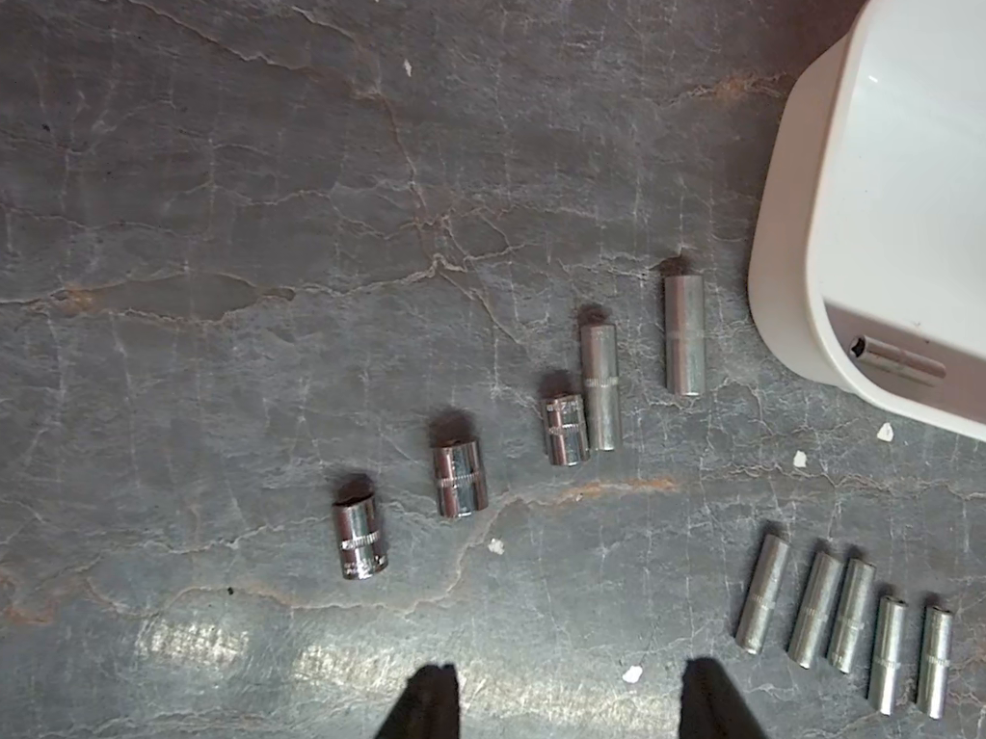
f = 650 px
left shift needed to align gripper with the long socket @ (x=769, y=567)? Nope.
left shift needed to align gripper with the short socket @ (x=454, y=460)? Yep.
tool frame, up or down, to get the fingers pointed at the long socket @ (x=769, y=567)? down
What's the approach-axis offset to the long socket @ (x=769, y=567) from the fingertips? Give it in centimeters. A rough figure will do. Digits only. 15
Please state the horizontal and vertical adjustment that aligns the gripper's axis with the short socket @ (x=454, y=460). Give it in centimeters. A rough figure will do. 4 left; 6 down
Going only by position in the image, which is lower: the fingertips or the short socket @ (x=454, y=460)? The fingertips.
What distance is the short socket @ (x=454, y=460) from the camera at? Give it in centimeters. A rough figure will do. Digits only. 24
